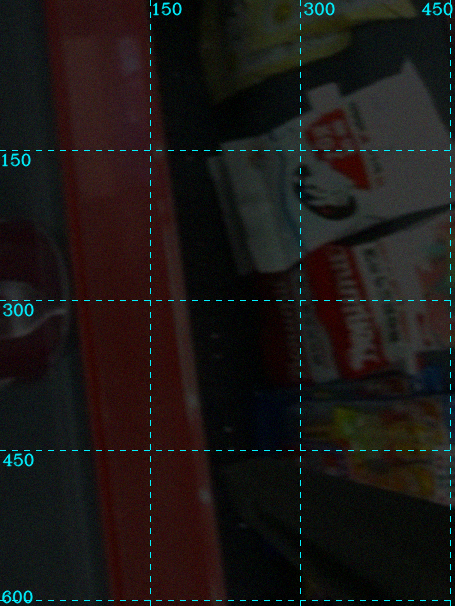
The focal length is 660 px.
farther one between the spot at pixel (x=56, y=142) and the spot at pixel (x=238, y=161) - The spot at pixel (x=238, y=161)
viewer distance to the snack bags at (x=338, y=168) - 59.8 centimeters
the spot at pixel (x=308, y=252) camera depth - 62.8 centimeters
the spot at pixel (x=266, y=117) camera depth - 70.2 centimeters
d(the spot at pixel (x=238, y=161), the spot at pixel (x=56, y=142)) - 43.8 centimeters
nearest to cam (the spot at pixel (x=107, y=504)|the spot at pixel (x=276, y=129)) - The spot at pixel (x=107, y=504)
